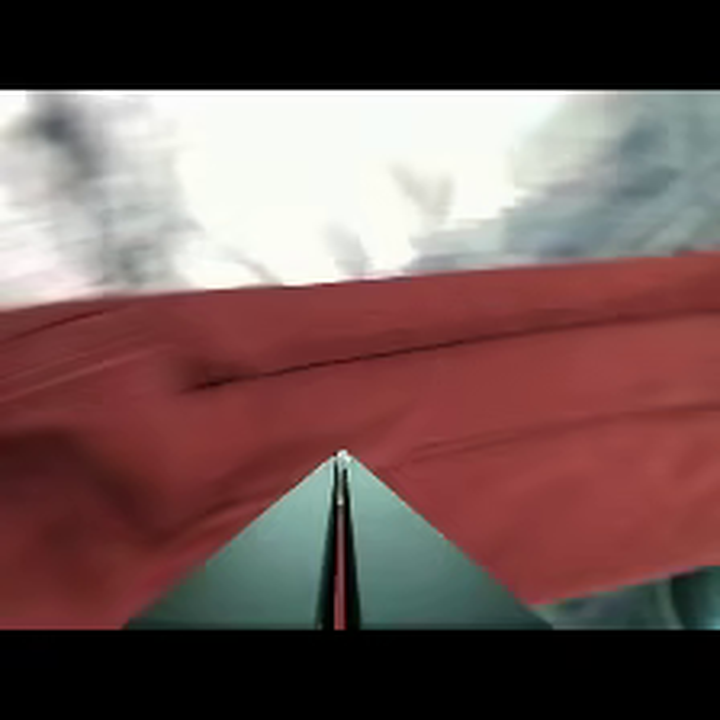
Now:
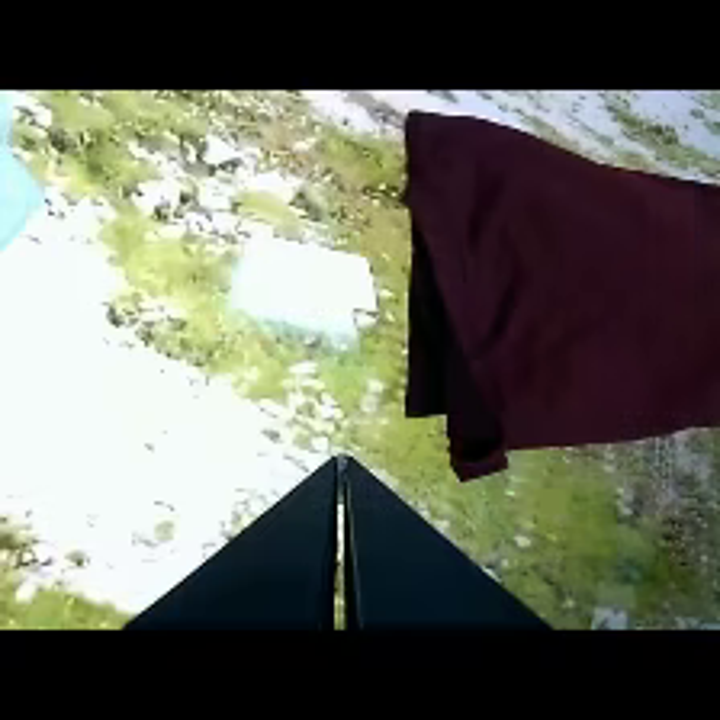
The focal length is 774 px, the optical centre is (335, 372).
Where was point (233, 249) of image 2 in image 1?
out of view
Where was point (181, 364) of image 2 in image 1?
out of view
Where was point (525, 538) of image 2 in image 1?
out of view
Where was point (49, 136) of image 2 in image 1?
out of view
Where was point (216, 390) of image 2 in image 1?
out of view
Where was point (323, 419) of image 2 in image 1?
out of view
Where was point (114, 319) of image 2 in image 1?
out of view
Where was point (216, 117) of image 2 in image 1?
out of view
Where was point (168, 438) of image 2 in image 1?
out of view
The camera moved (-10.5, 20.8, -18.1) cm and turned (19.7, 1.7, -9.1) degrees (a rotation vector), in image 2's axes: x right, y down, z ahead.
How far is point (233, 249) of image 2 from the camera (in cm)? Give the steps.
Same point in image 1: out of view, so can't triangulate
Estimated depth ≈ 42.6 cm
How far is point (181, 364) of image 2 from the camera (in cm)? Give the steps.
Same point in image 1: out of view, so can't triangulate
Estimated depth ≈ 41.6 cm
